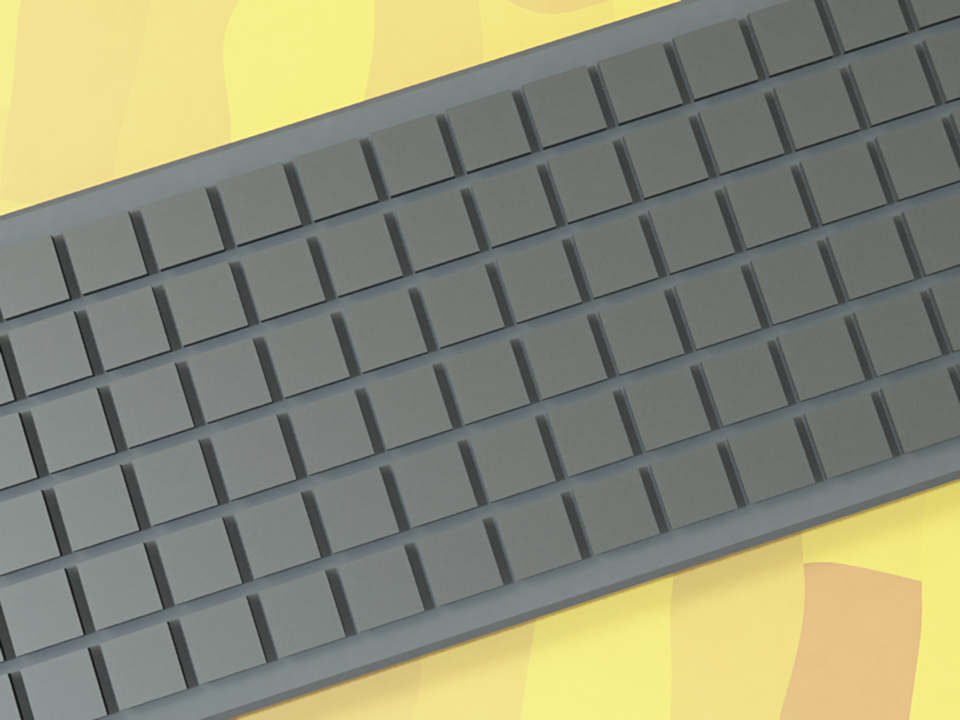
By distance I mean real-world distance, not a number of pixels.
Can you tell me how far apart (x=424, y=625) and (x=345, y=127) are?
11.9 cm

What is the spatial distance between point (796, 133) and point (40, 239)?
180 millimetres

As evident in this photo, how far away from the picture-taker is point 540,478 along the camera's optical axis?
0.44 meters

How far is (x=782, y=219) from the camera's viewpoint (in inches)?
17.72

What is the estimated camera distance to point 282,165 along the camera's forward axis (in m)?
0.45

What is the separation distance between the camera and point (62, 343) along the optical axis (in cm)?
44.6

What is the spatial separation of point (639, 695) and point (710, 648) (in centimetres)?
2.0

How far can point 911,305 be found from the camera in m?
0.45

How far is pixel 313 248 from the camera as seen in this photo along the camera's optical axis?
45.2 centimetres

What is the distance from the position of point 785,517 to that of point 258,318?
132mm

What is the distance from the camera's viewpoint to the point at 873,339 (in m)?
0.45

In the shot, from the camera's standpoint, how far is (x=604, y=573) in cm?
44.2

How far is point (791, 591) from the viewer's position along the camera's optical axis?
1.494 ft

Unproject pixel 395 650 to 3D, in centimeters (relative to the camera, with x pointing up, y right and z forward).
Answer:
(-6.7, -1.9, 44.0)

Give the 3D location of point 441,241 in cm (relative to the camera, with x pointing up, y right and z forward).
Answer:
(2.8, -0.9, 45.0)

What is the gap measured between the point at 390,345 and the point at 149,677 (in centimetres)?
9.4

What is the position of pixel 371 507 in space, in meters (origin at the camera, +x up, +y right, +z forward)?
(-0.034, -0.025, 0.441)

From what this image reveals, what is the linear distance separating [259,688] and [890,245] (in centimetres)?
18.0
